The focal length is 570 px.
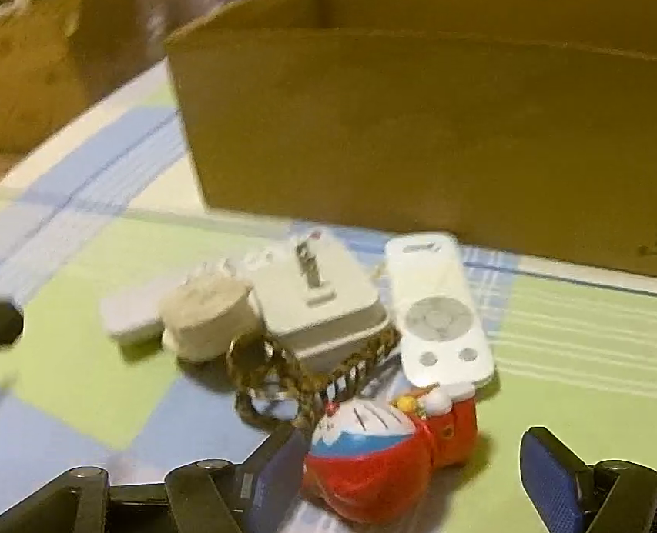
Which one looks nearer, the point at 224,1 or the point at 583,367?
the point at 583,367

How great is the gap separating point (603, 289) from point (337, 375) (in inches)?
6.17

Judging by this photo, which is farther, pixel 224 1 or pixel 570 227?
pixel 224 1

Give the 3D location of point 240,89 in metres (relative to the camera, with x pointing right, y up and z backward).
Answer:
(-0.053, 0.104, -0.327)

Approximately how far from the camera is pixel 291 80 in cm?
30.9

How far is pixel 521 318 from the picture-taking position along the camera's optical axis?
28.5 centimetres

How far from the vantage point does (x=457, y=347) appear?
0.26 meters

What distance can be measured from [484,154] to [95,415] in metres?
0.24

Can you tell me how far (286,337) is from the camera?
0.866 ft

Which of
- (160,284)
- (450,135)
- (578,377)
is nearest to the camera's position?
(578,377)

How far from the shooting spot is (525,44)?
242 mm

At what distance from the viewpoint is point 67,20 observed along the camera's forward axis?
1.06 m

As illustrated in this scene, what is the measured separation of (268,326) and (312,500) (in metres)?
0.08

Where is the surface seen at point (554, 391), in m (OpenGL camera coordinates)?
(0.102, -0.057, -0.244)

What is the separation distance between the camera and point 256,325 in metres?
0.27

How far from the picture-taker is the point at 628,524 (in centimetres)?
6.7

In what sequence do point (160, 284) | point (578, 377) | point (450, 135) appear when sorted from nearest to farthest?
point (578, 377), point (450, 135), point (160, 284)

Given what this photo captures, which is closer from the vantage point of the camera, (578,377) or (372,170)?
(578,377)

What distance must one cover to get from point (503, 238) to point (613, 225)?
6.4cm

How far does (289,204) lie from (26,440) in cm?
21.5

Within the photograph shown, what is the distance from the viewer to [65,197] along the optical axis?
465 mm

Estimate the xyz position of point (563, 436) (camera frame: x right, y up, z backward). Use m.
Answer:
(0.099, -0.073, -0.225)

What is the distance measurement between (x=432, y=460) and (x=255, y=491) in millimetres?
116
